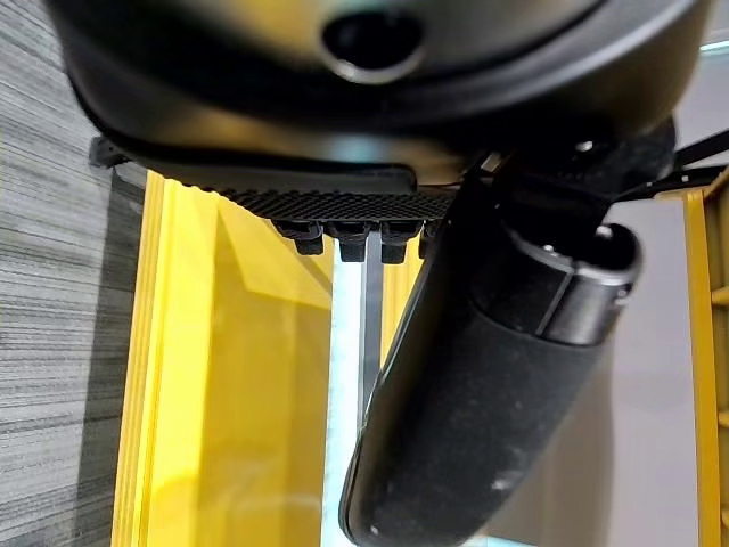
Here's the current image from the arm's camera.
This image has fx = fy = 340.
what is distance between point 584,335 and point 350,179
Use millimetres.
Roughly 54 mm in a straight line.

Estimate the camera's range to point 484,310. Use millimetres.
65 mm.

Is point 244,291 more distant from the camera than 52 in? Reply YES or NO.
NO.

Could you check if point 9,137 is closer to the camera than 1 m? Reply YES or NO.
YES.

